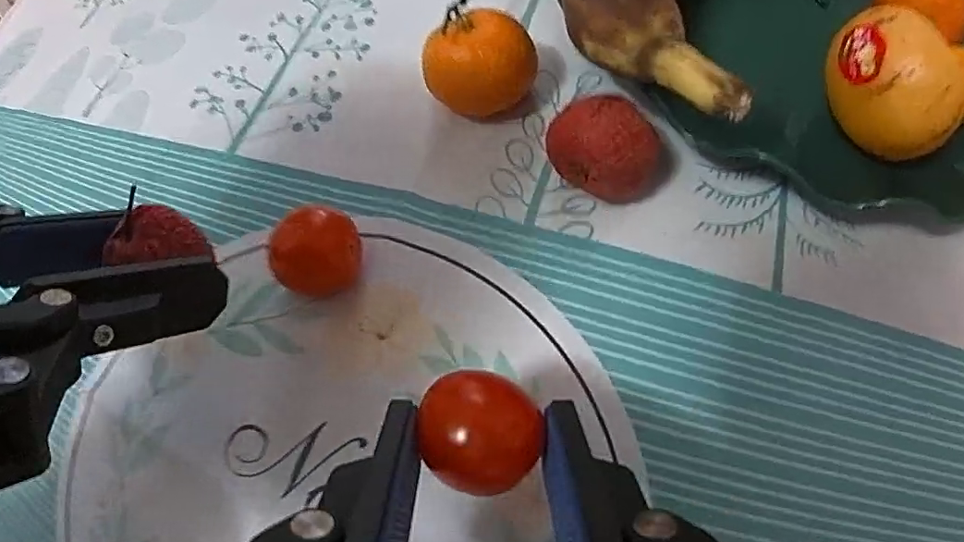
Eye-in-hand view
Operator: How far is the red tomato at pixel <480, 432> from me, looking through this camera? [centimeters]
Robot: 10.7 centimeters
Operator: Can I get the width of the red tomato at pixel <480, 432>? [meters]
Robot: 0.027 meters
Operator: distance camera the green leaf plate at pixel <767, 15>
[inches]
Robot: 7.8 inches
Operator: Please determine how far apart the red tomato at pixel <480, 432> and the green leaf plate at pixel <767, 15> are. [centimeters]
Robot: 20.6 centimeters
